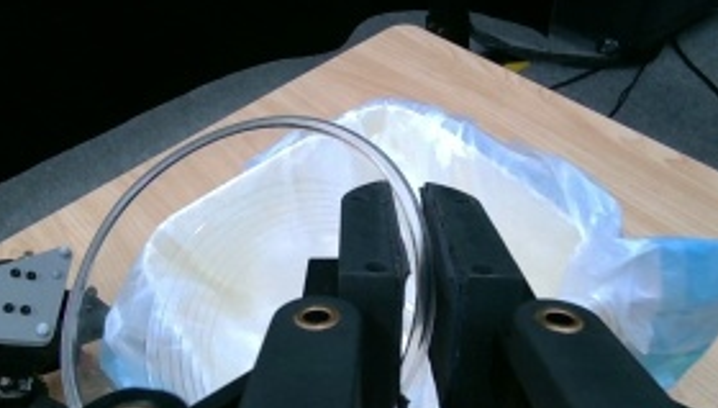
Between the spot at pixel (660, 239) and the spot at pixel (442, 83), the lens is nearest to the spot at pixel (660, 239).
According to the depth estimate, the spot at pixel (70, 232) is 0.472 m from the camera.
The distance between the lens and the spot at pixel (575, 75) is 1.567 m.
